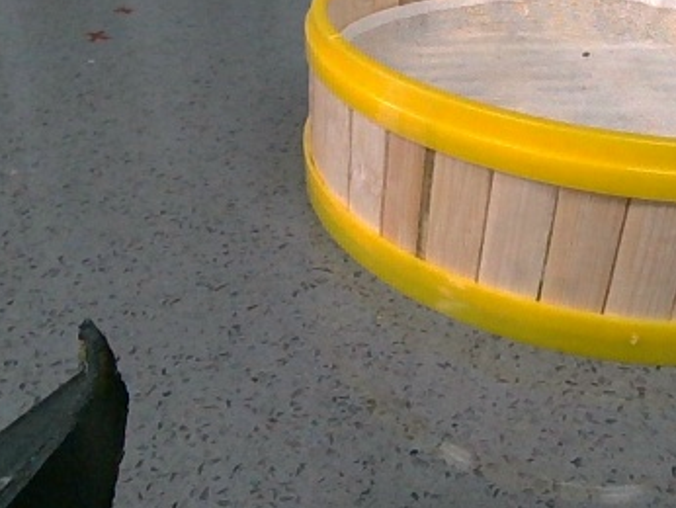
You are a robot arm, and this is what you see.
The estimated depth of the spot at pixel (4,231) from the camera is 26 centimetres.
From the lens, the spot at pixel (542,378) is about 21 centimetres away.
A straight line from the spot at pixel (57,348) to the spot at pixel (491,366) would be 12 centimetres long.
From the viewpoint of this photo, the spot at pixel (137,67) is 39 centimetres away.
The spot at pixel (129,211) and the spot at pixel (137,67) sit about 14 centimetres from each other.
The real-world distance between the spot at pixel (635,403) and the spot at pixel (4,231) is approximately 20 centimetres.
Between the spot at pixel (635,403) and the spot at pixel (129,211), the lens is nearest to the spot at pixel (635,403).
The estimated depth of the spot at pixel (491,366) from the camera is 21 centimetres.
